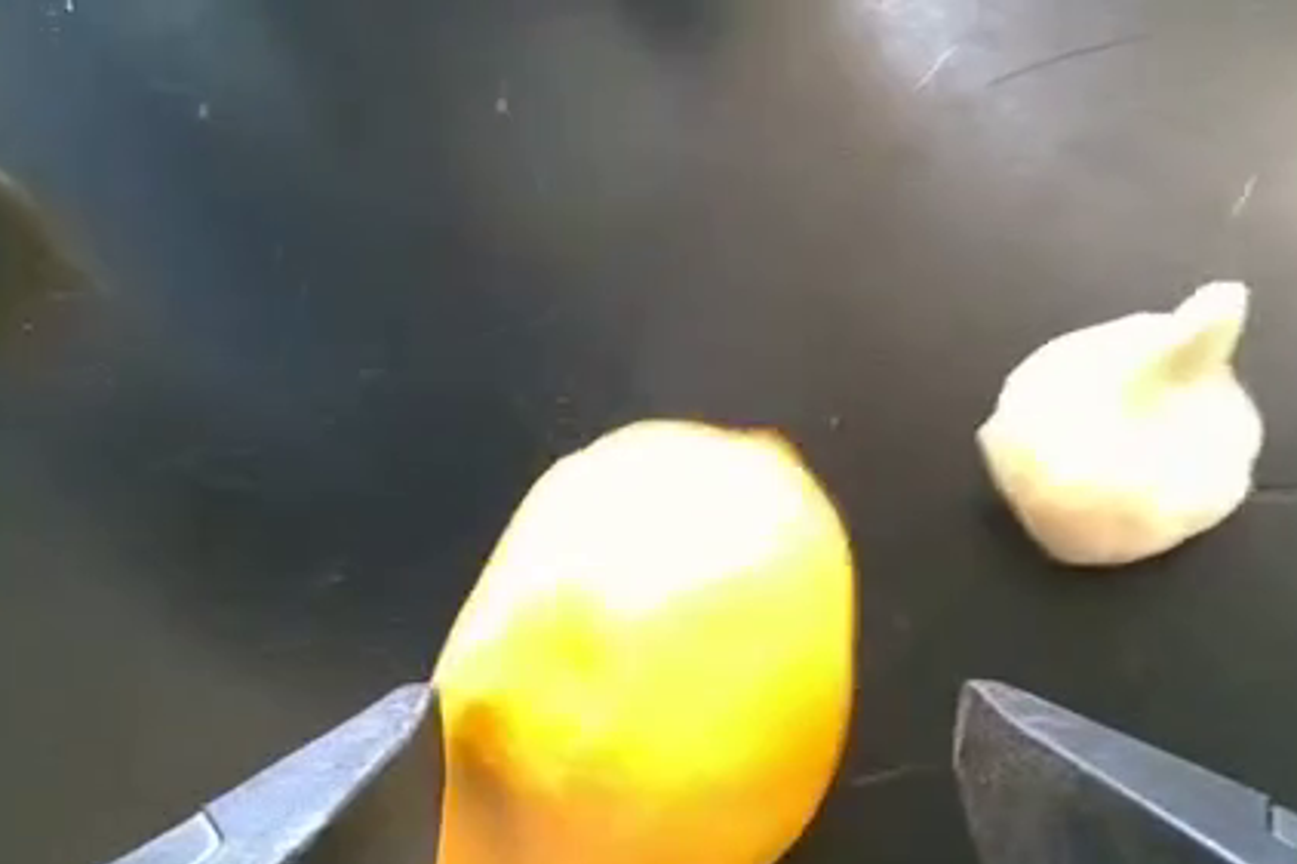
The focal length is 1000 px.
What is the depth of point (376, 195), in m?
0.215
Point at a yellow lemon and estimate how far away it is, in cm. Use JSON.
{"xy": [653, 693], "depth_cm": 10.9}
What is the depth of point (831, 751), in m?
0.126
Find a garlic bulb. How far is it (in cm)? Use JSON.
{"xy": [1123, 432], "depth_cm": 13.0}
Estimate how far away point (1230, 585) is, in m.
0.144
